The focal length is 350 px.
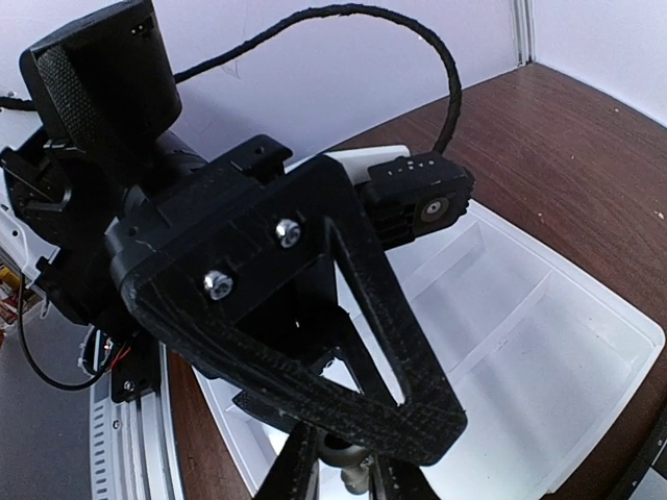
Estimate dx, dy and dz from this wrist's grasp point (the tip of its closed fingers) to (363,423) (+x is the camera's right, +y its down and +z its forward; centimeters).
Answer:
(0.3, -1.8, -2.4)

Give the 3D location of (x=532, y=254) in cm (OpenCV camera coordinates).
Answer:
(15.1, 0.6, 24.9)

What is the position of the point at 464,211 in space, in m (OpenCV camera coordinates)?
(0.062, -0.017, 0.167)

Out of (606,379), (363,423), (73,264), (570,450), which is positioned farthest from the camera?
(73,264)

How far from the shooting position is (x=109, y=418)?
11.82 inches

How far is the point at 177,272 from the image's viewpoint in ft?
0.232

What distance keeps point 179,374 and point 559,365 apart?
34.4 centimetres

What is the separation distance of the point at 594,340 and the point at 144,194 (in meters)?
0.303

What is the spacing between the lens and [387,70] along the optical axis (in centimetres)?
50.4

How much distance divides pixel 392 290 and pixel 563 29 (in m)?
0.651

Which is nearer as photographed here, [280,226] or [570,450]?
[280,226]

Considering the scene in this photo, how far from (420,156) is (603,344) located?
21.1 centimetres

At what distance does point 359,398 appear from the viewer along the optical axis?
70 mm

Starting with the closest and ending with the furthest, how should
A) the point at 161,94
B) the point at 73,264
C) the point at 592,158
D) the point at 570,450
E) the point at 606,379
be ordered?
1. the point at 161,94
2. the point at 570,450
3. the point at 606,379
4. the point at 73,264
5. the point at 592,158

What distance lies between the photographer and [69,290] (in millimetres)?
266

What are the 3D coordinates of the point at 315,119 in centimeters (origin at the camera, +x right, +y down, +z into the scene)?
(-3.5, -19.2, 50.8)

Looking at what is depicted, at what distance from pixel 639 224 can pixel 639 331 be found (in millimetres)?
150

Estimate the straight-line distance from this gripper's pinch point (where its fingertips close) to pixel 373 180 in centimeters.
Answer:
9.6

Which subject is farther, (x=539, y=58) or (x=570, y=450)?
(x=539, y=58)

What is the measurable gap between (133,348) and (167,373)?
0.060 meters

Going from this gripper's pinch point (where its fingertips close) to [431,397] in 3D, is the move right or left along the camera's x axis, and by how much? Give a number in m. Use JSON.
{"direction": "right", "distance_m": 0.019}

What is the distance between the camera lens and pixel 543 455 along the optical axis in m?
0.181

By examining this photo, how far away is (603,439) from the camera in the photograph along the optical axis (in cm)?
17.2

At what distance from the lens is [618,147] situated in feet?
1.088

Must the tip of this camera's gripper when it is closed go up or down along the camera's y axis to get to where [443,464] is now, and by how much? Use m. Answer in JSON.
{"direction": "down", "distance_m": 0.093}

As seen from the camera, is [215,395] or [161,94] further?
[215,395]

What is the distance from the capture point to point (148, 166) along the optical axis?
129mm
